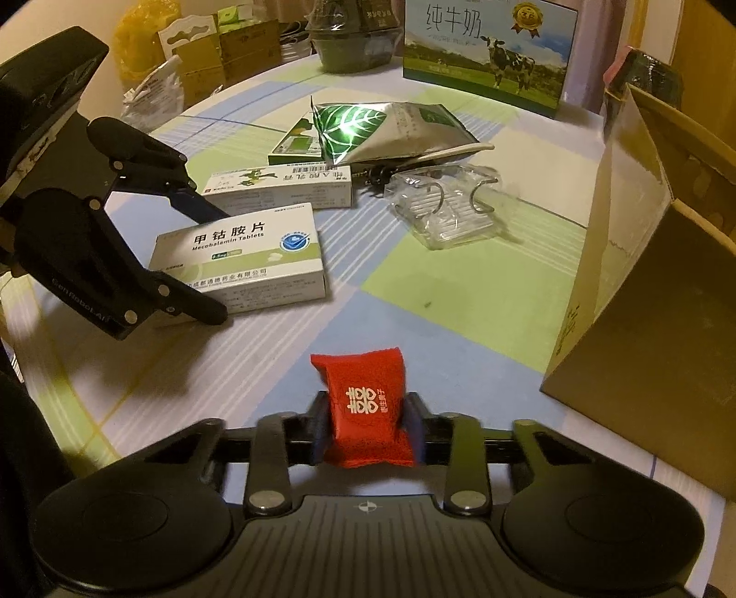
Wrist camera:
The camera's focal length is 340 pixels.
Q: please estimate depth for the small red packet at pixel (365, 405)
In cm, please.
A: 13.2 cm
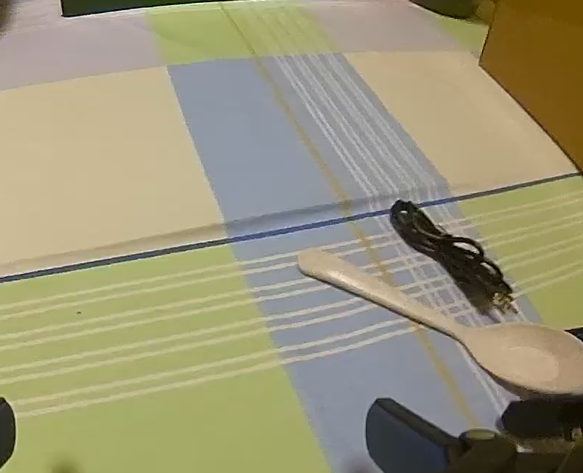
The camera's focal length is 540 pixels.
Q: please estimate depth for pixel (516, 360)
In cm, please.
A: 23.8 cm
